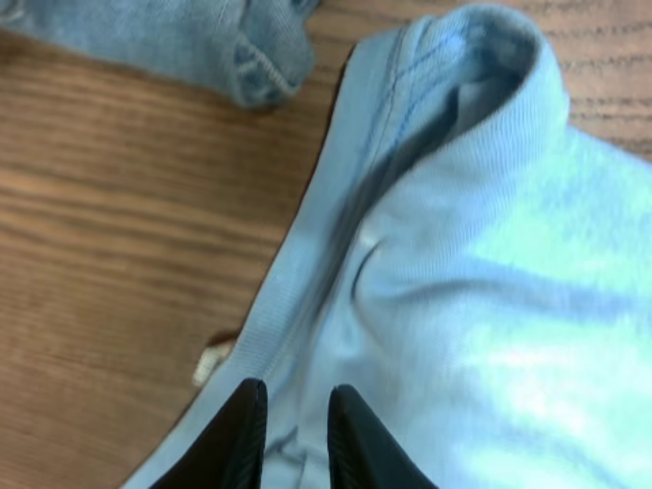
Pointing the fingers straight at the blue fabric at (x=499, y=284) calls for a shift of 5.8 centimeters to the right and 0.6 centimeters up.
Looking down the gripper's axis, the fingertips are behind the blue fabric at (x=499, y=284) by 3.9 centimeters.
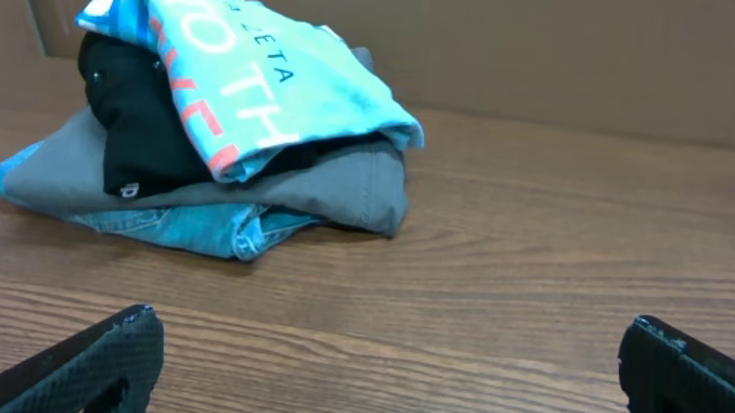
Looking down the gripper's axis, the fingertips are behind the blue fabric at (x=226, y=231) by 19.7 centimeters.
